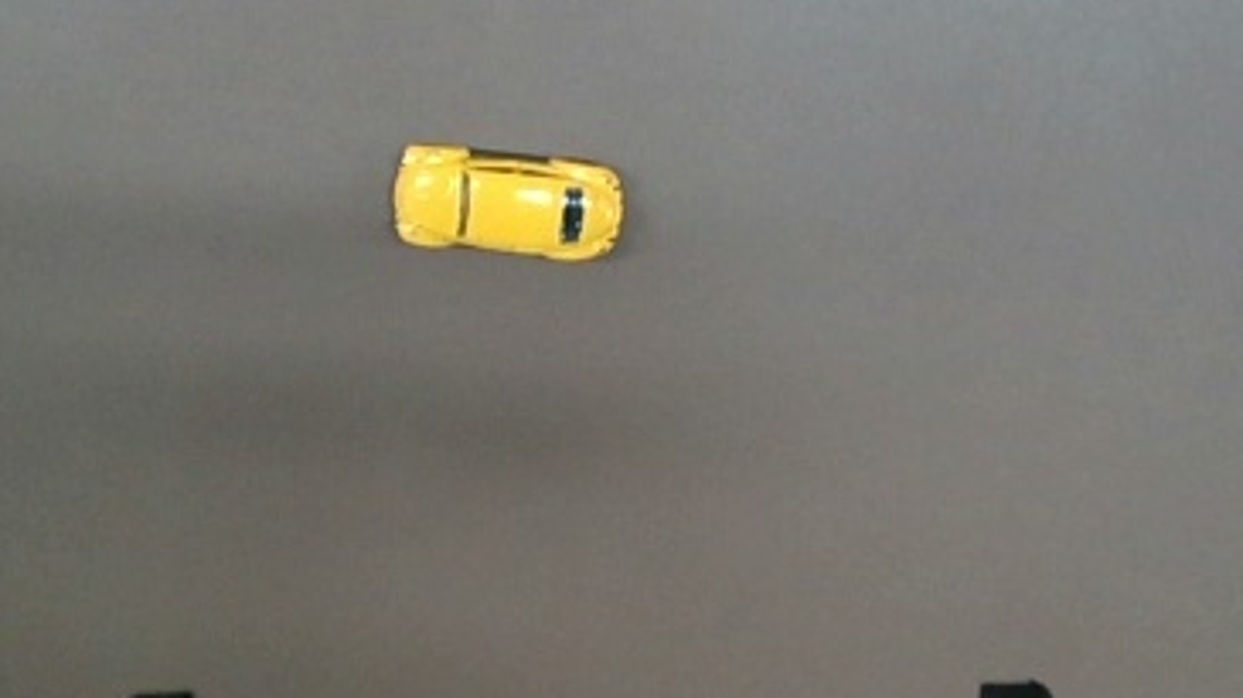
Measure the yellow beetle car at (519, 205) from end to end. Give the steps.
True span ≈ 10.1 cm
Edges: (392, 192), (625, 216)
Span in pixels = √((625 - 392)² + (216 - 192)²) = 234 px
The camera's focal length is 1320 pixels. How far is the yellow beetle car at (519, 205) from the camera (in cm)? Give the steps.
Depth = focal length × true span / span in pixels = 1320 × 10.1 / 234 = 57.0 cm
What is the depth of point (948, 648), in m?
0.635
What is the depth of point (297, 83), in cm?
60.5
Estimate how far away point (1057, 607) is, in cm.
63.1
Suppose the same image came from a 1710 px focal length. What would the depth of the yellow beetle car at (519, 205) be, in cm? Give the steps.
Depth = focal length × true span / span in pixels = 1710 × 10.1 / 234 = 73.8 cm
